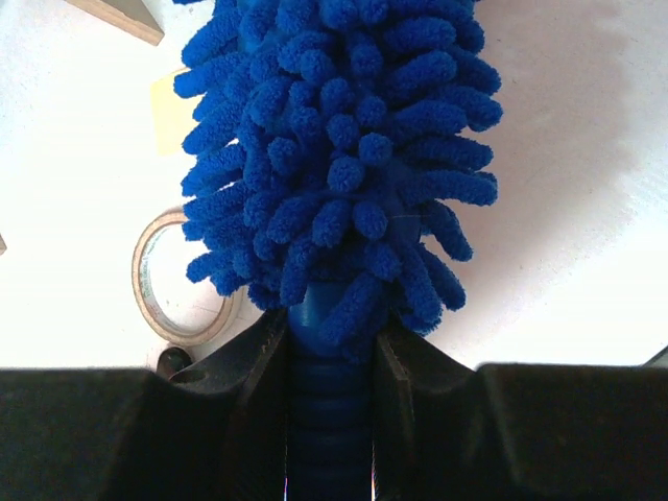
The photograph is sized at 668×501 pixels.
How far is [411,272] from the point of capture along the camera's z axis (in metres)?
0.103

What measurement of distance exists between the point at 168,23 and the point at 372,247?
0.900 feet

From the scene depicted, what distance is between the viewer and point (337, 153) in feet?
0.320

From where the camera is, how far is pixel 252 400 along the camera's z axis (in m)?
0.066

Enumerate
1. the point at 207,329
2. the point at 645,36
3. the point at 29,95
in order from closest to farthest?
the point at 645,36
the point at 207,329
the point at 29,95

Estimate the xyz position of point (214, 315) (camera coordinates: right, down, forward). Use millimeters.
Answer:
(-82, 45, 279)

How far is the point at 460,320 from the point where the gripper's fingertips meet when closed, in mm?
97

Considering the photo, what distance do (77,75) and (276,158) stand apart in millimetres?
321

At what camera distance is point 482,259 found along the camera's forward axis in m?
0.209

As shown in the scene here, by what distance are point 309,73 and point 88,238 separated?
0.306m

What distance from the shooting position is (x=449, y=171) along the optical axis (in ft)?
0.337

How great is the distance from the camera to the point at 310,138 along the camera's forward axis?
9.6cm

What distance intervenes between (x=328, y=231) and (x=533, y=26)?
174 mm

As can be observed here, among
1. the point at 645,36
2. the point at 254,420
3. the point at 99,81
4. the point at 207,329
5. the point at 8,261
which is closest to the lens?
the point at 254,420

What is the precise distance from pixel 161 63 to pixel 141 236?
124 millimetres

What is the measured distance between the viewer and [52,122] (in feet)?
1.117

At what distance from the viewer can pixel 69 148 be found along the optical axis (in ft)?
1.094

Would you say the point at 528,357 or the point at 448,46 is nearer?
the point at 448,46

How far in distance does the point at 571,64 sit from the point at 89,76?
0.334 meters

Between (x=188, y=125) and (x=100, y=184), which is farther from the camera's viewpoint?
(x=100, y=184)

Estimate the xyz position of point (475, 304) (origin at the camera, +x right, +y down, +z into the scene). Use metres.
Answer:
(0.073, 0.028, 0.212)

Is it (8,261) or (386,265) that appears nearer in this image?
(386,265)

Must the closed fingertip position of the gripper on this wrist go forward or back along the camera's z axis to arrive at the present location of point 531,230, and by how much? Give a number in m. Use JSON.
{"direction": "forward", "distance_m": 0.050}

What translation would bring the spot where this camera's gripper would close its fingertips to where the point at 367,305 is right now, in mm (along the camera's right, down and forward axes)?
(10, -4, -49)

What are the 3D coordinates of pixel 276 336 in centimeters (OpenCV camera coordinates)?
(-1.4, 2.1, 10.2)

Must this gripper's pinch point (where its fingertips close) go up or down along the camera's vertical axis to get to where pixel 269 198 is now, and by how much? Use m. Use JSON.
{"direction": "up", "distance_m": 0.030}

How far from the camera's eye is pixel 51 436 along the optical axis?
0.101ft
